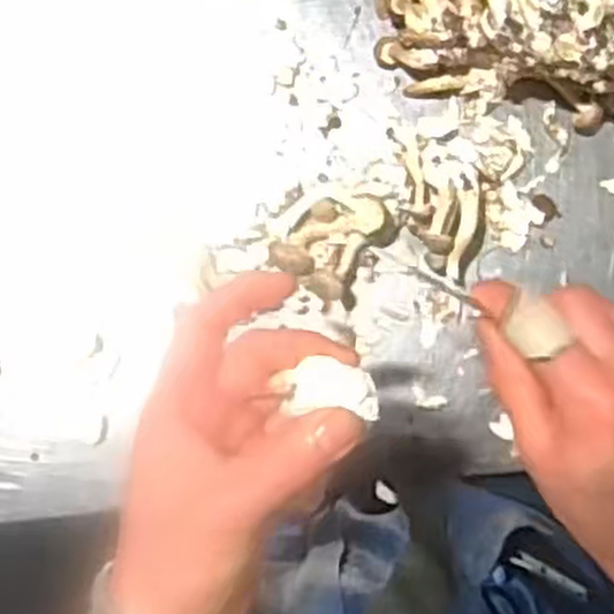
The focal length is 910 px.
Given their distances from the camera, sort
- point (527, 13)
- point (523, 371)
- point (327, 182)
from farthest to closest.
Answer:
point (327, 182) → point (527, 13) → point (523, 371)

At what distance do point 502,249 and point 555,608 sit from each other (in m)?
0.260

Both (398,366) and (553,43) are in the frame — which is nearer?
(553,43)

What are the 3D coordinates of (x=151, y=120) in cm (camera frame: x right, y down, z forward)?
(-10.8, -13.1, 63.7)

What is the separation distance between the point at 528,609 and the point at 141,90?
1.359 ft

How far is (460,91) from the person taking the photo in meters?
0.631

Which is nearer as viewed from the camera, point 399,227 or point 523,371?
point 523,371

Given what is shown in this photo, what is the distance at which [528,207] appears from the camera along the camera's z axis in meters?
0.635

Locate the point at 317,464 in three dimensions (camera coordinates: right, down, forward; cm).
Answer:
(0.4, 5.5, 33.6)

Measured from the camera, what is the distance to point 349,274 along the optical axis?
0.640 metres

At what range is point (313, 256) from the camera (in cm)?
62.1

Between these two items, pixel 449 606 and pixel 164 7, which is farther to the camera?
pixel 164 7

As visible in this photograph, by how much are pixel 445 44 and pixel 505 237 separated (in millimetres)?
147

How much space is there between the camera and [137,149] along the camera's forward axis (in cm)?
63.7

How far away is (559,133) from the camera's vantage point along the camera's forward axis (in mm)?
636

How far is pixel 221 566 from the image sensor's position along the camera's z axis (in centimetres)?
34.3

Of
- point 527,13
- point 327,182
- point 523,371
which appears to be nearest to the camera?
point 523,371

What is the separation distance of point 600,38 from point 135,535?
16.22 inches

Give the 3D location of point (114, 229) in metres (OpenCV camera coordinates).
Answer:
(-0.131, -0.054, 0.635)

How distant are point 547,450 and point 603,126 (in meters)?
0.330

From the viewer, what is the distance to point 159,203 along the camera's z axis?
0.635m

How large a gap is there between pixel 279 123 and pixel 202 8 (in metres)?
0.101

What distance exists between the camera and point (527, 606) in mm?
457
